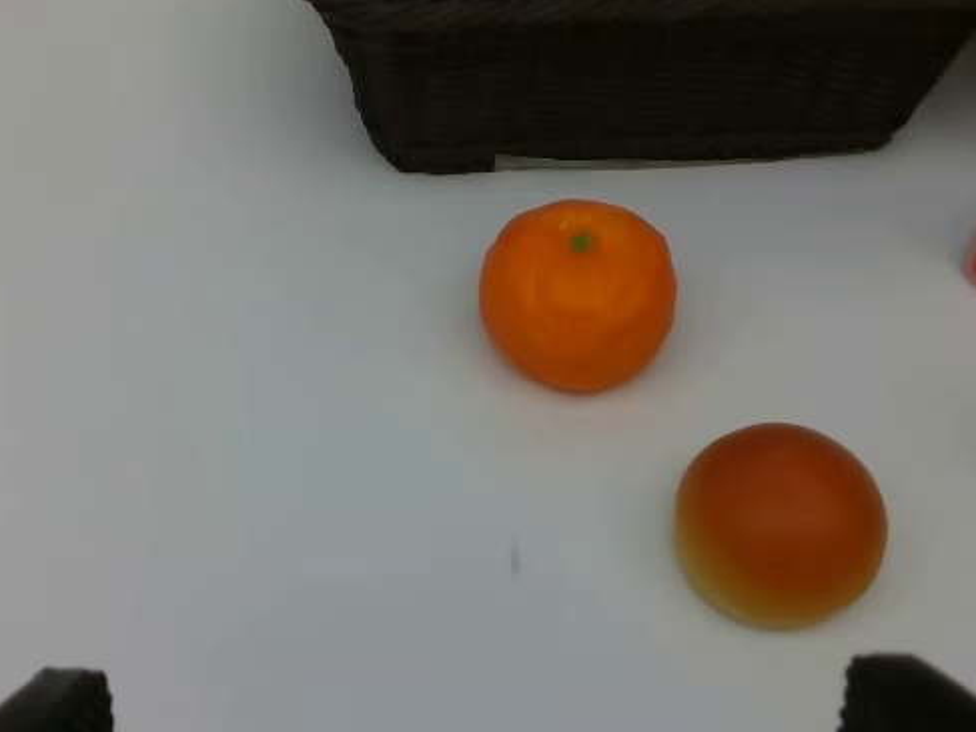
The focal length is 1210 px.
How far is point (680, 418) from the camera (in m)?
0.431
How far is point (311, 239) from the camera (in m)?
0.479
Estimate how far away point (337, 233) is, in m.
0.482
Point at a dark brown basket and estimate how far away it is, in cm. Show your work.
Pixel: (562, 37)
Edge pixels: (335, 44), (960, 44)
Size in the image = 960 - 335 = 625 px
Physical size ≈ 23.1 cm
Depth = focal length × physical size / size in the image = 1210 × 23.1 / 625 = 44.7 cm
